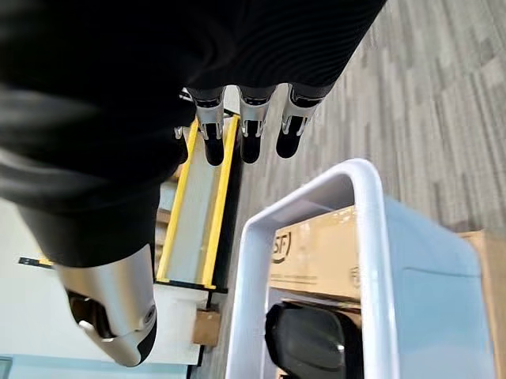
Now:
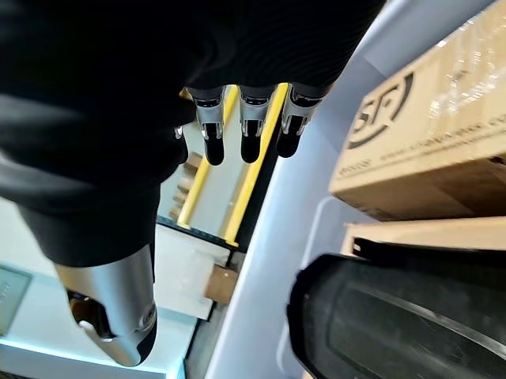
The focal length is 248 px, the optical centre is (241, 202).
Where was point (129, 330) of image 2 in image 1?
on the gripper
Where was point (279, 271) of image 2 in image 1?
[244, 326]
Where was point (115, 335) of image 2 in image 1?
on the gripper
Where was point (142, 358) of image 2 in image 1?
on the gripper
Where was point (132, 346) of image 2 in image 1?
on the gripper
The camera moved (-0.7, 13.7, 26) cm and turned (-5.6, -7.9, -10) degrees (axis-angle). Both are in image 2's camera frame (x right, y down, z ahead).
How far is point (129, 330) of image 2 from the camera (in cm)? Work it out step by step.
Same point in image 1: it moves with the camera, so can't triangulate
Estimated depth: about 8.5 cm
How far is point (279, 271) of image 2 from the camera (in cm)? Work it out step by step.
Same point in image 1: (244, 326)
Lens distortion: small
Corrected for the turn = (244, 326) rotated by (5.6, 7.9, 10) degrees = (259, 299)
Parallax in y = 299 - 271 = 28 px
Pixels from centre = 299 - 202 = 97 px
Depth = (focal length * move down - pixels from centre * move ahead) / parallax = (248 * 13.7 - 97 * 26) / 28 = (3397.6 - 2522) / 28 = 875.6 / 28 = 31.3 cm
